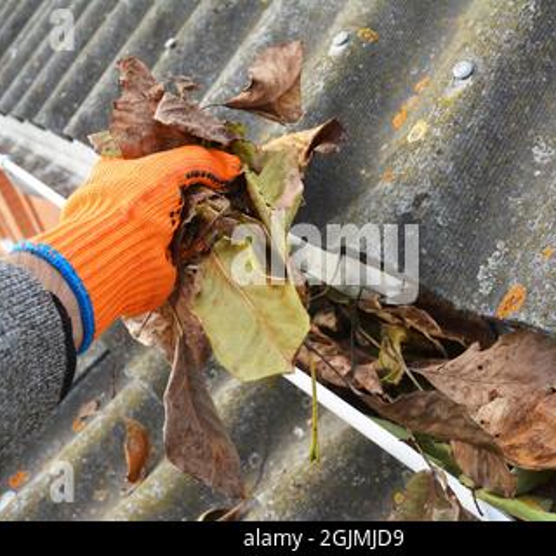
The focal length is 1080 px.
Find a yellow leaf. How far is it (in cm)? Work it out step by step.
Pixel: (249, 313)
Endpoints: (216, 244), (277, 372)
Span in pixels = sqrt((277 - 216)**2 + (372 - 244)**2) = 142 px
Physical span ~ 9.0 cm
Distance = focal length * physical span / span in pixels = 1080 * 9.0 / 142 = 68.5 cm
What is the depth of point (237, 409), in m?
0.918
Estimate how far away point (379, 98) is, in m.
0.823
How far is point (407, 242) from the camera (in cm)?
71.5
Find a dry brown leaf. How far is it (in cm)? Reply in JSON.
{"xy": [546, 407], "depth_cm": 65.0}
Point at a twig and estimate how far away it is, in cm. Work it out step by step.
Pixel: (315, 421)
Endpoints: (313, 365), (315, 463)
Span in pixels = sqrt((315 - 313)**2 + (463 - 365)**2) = 98 px
Physical span ~ 6.4 cm
Distance = focal length * physical span / span in pixels = 1080 * 6.4 / 98 = 70.5 cm
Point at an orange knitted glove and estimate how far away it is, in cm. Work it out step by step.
Pixel: (127, 231)
Endpoints: (80, 351), (195, 146)
Span in pixels = sqrt((195 - 80)**2 + (351 - 146)**2) = 235 px
Physical span ~ 16.1 cm
Distance = focal length * physical span / span in pixels = 1080 * 16.1 / 235 = 74.0 cm
